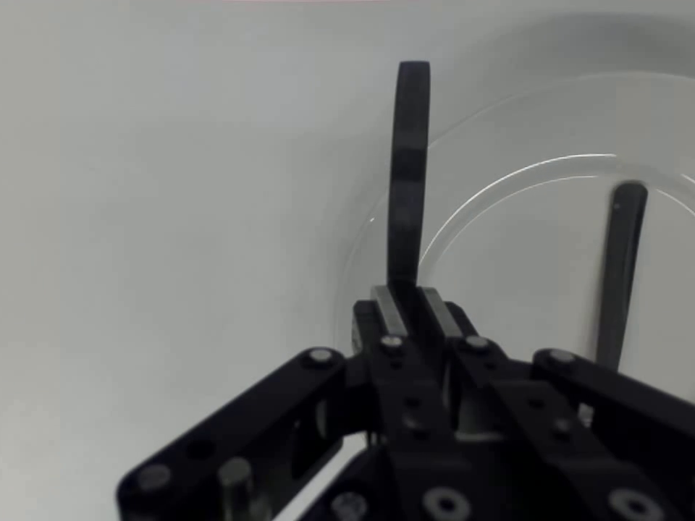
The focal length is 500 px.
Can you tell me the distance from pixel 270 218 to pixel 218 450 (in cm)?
19.4

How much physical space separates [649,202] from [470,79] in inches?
4.36

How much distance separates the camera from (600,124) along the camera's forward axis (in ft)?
0.838

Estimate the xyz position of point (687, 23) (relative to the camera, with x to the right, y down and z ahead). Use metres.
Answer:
(0.158, -0.111, 0.245)

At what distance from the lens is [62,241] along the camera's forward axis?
0.273 metres

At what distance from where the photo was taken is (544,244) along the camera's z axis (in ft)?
0.884

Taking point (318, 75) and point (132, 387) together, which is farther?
point (132, 387)

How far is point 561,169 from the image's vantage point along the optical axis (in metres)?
0.260

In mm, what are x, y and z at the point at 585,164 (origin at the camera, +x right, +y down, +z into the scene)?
(119, -48, 260)

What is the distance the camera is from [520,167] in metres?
0.260

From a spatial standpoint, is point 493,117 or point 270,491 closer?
point 270,491

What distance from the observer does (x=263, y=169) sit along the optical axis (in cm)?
26.5

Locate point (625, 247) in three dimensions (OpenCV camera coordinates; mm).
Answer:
(143, -7, 270)

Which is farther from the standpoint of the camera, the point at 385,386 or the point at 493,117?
the point at 493,117

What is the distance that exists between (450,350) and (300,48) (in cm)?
18.5

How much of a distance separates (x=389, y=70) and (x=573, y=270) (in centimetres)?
14.2

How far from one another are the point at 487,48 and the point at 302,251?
13.9 cm

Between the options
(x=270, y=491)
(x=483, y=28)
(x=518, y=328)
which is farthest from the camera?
(x=518, y=328)

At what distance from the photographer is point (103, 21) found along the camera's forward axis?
24.5 cm

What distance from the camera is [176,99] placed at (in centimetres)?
25.5

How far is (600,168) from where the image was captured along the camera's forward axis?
0.261 m

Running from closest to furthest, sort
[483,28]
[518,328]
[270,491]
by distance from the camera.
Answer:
[270,491], [483,28], [518,328]

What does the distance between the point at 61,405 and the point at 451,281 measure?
0.251 m
